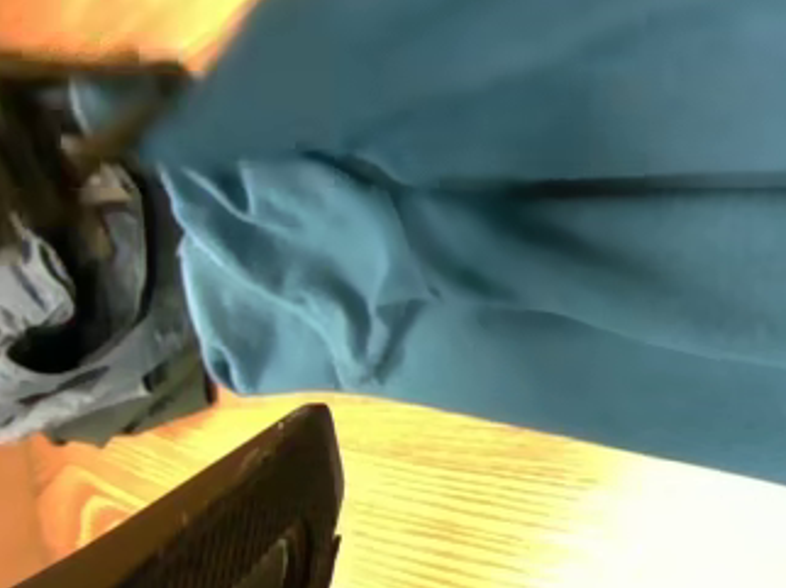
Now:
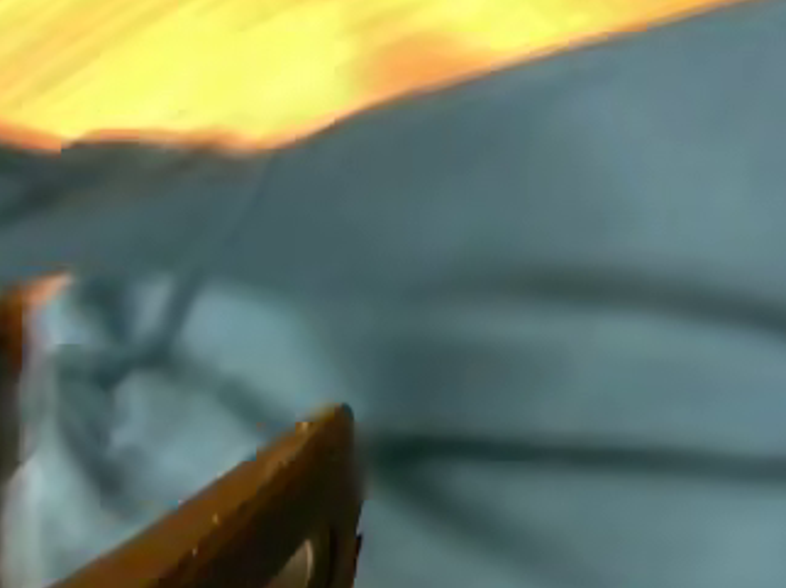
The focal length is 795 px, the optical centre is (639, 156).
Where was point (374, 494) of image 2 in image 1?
[502, 240]
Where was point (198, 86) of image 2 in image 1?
out of view
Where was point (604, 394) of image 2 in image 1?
[729, 118]
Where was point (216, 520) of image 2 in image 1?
on the gripper
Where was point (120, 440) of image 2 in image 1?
[266, 212]
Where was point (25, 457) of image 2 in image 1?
[189, 233]
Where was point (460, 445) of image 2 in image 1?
[582, 185]
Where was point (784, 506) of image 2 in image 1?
out of view
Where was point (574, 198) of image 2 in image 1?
out of view
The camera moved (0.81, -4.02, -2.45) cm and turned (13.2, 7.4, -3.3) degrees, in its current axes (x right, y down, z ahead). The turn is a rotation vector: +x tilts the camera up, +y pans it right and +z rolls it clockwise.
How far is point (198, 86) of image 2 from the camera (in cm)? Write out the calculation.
In image 1: out of view, so can't triangulate
Estimated depth ≈ 47.8 cm
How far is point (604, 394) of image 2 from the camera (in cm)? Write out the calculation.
In image 1: (729, 118)
Lens distortion: small
Without the rotation = (729, 118) rotated by (-13.2, -7.4, 3.3) degrees = (623, 305)
Disparity in y = 305 − 394 = -89 px
Pixels from centre = 305 − 156 = 149 px
Depth = (focal length × move down − pixels from centre × move ahead) / disparity = (795 × (-4.02) − 149 × (-2.45)) / (-89) = (-3195.9 − (-365.05)) / (-89) = -2830.85 / (-89) = 31.8 cm
